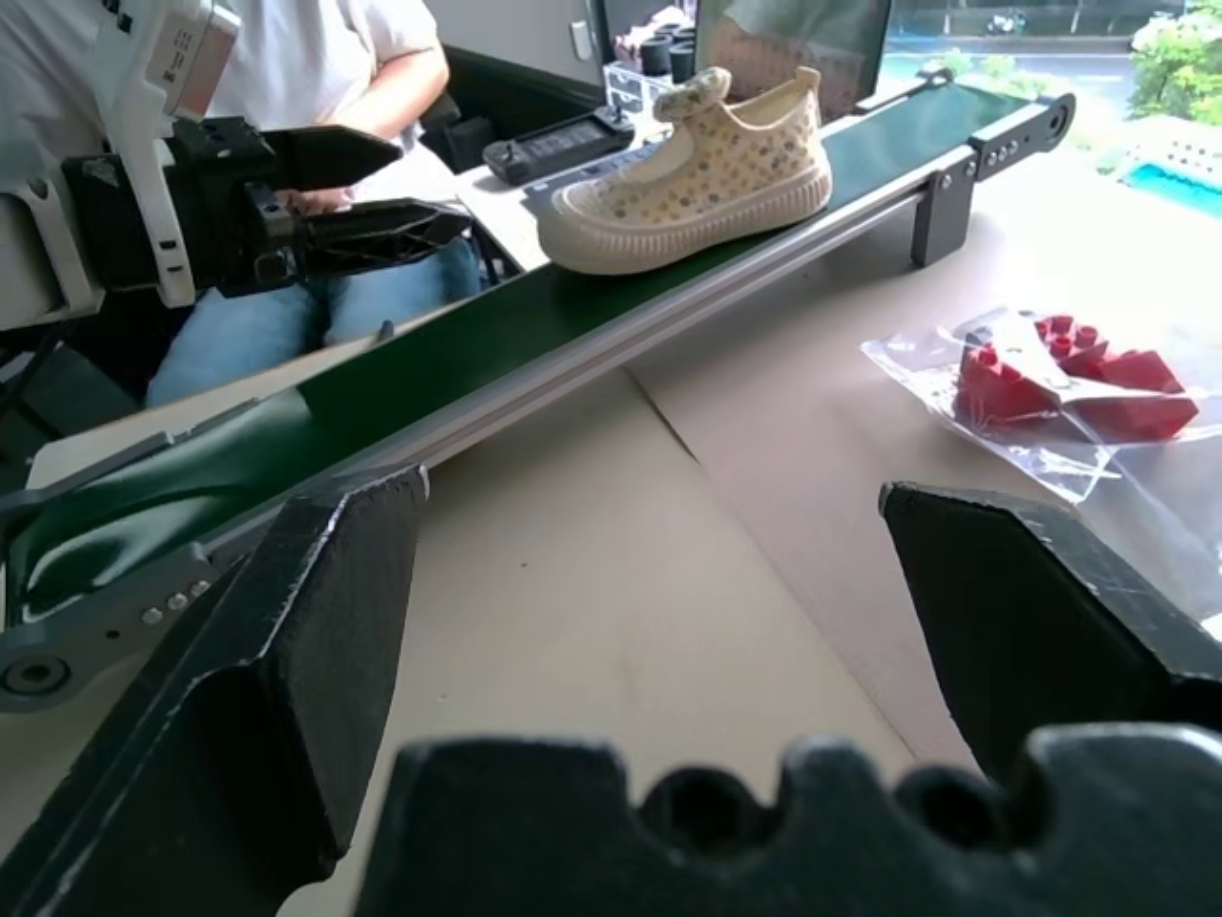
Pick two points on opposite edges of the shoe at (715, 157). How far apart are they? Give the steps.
True span ≈ 13.2 cm
Endpoints: (541, 214), (819, 124)
Apparent span = √((819 − 541)² + (214 − 124)²) = 292 px
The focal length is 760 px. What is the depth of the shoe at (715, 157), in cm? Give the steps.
Distance = focal length × true span / apparent span = 760 × 13.2 / 292 = 34.4 cm
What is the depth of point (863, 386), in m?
0.38
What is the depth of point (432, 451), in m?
0.32
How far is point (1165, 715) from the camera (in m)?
0.06
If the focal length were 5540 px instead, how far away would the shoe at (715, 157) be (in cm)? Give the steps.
Distance = focal length × true span / apparent span = 5540 × 13.2 / 292 = 250.4 cm
